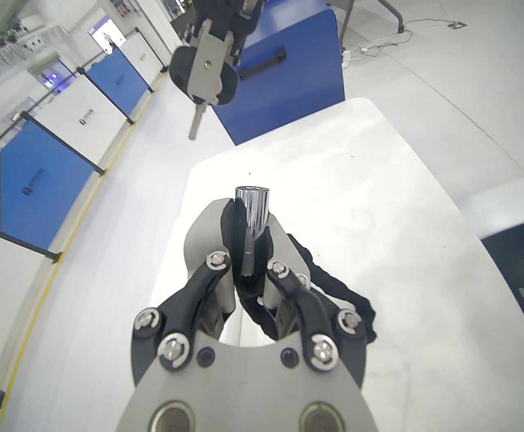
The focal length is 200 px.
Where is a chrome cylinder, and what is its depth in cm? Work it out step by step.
Pixel: (255, 198)
Edges: (252, 186), (252, 274)
Size in pixels = 274 − 186 = 88 px
Actual size ≈ 4.9 cm
Distance = focal length × actual size ÷ size in pixels = 200 × 4.9 ÷ 88 = 11.1 cm
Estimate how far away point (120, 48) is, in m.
3.823
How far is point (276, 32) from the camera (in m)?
0.472
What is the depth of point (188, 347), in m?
0.058
